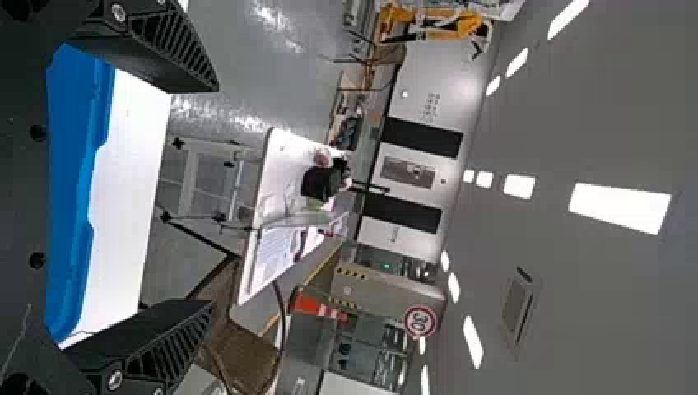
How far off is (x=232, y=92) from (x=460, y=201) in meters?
7.419

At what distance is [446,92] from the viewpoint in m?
8.763

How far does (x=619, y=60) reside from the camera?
10.349 feet

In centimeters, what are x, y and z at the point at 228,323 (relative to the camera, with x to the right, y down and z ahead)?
(-63.2, 66.4, 184.2)

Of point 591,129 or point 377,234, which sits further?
point 377,234

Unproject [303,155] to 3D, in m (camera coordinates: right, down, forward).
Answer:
(-0.192, -0.168, 1.490)

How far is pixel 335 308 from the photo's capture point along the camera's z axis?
5.030 meters

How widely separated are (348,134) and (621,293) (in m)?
3.811

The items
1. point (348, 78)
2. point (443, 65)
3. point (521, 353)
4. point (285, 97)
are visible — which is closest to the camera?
point (285, 97)

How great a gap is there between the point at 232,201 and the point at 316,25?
204.1cm

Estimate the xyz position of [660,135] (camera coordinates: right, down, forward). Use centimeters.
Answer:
(211.2, -40.8, 239.8)

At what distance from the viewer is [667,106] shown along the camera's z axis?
7.871 feet

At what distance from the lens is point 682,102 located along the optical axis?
7.481 ft

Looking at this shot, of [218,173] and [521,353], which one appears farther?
[521,353]

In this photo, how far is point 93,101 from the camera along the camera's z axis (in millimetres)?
332

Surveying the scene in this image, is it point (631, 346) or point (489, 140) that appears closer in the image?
point (631, 346)

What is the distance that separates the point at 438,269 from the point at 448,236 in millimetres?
864

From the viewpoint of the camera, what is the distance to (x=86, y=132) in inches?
13.17

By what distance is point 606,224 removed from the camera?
272.9cm

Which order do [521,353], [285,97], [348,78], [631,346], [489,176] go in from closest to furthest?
[631,346] → [285,97] → [521,353] → [348,78] → [489,176]

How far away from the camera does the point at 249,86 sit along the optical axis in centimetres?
243.4

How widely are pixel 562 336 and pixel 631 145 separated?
1.623 metres

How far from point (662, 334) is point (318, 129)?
3373 millimetres
